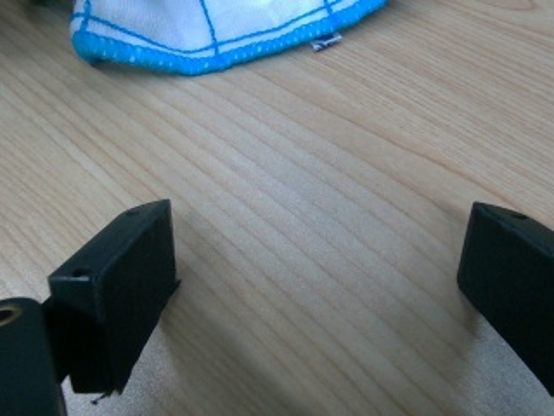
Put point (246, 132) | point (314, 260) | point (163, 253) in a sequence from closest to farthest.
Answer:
point (163, 253) < point (314, 260) < point (246, 132)

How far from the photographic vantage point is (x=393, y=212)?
11.1 centimetres

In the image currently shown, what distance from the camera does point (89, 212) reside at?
0.11 m

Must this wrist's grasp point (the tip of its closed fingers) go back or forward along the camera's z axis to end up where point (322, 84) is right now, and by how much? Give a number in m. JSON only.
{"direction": "forward", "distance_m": 0.023}

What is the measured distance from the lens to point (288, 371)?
0.299 ft

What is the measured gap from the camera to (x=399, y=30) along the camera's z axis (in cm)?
14.9

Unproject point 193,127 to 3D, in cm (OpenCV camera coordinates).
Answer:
(-2.8, -2.7, 12.7)

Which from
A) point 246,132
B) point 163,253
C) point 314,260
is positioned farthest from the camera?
point 246,132

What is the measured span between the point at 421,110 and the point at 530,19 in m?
0.07

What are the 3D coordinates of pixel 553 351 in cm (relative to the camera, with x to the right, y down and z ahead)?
(4.8, 2.5, 6.5)

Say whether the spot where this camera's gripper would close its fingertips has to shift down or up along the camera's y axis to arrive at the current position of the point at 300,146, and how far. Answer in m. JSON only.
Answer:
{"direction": "up", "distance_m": 0.026}

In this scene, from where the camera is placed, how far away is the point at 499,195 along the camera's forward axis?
0.11m

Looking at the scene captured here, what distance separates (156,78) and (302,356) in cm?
10.8

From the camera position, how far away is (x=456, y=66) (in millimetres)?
139

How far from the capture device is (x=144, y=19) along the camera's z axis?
13.8cm

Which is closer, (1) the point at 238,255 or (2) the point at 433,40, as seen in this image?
(1) the point at 238,255

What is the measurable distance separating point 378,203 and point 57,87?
0.394ft

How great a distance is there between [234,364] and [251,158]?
2.42 inches

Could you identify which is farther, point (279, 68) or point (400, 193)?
point (279, 68)

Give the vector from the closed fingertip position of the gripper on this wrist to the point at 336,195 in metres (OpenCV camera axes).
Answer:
(0.008, -0.010, 0.002)

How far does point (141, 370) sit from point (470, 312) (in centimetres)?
8.5

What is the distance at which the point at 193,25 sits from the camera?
143mm

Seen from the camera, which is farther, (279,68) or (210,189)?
(279,68)

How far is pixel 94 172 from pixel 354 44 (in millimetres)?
106

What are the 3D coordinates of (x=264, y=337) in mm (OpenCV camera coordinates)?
(-3, 33, 95)

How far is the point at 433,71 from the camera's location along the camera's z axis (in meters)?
0.14

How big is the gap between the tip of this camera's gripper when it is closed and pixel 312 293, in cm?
2.0
